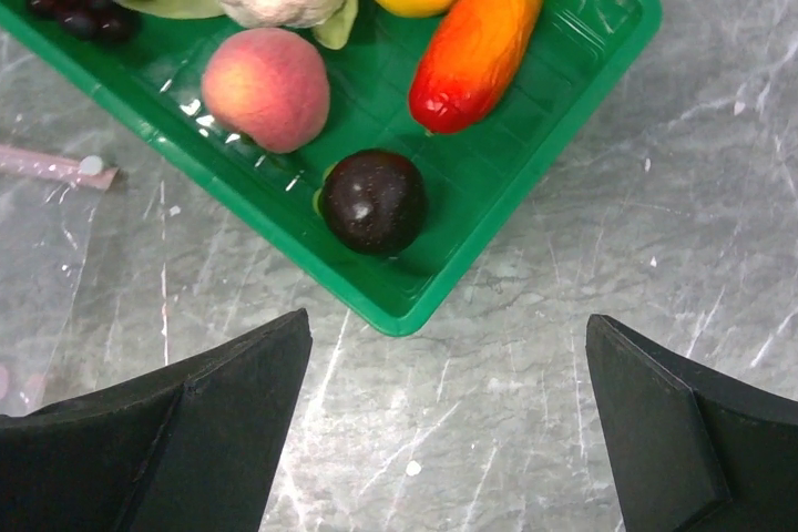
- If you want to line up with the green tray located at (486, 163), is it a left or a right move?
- right
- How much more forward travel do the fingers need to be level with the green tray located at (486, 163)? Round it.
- about 7 in
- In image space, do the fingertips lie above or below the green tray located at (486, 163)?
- below
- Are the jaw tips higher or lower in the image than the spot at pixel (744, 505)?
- higher
